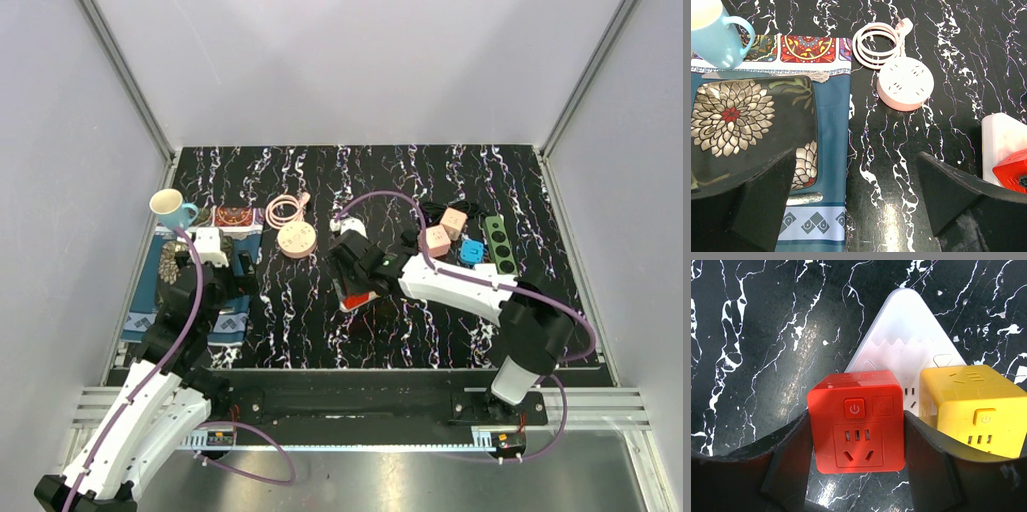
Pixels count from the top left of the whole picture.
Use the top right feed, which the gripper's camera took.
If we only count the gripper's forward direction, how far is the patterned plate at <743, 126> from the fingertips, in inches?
about 5.3 in
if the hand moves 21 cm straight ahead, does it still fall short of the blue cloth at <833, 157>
no
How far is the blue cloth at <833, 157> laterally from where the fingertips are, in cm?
left: 4.1 cm
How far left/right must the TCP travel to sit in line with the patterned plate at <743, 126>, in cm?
left: 19.0 cm
